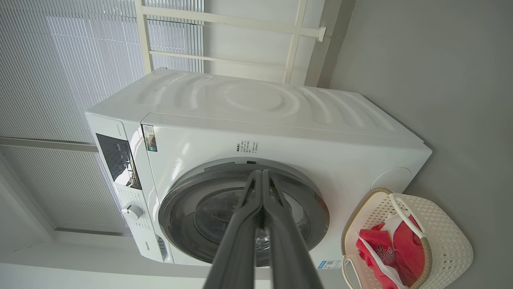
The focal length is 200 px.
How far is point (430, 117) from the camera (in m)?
0.520
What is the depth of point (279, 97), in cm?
66.4
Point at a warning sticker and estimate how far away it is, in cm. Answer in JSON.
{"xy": [148, 133], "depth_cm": 43.8}
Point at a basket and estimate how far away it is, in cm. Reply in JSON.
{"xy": [447, 248], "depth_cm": 34.0}
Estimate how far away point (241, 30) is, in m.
1.203
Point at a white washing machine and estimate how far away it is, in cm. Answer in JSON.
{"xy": [193, 129], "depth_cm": 43.2}
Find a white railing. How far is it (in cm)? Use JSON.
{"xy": [294, 29], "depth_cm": 112.6}
